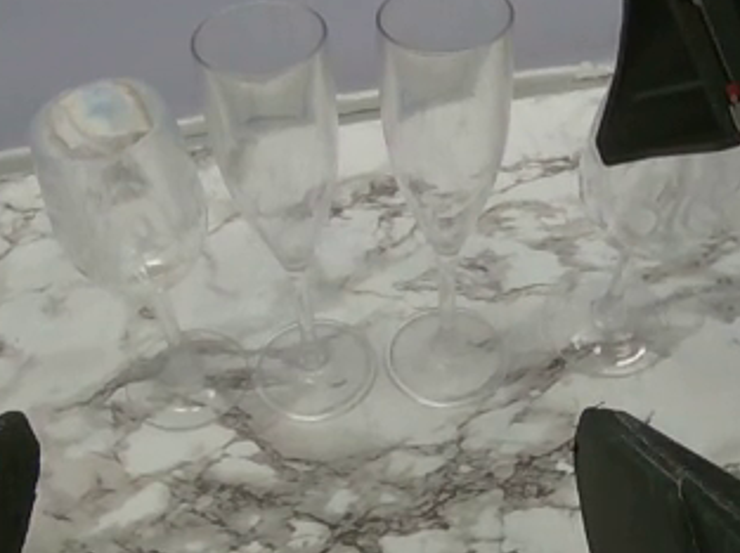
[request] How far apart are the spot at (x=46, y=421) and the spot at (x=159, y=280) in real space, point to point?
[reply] 5.5 in
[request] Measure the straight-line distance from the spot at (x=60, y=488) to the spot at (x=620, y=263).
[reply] 13.0 in
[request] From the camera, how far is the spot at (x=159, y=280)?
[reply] 16.4 in
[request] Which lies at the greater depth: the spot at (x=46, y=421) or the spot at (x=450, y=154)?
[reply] the spot at (x=46, y=421)
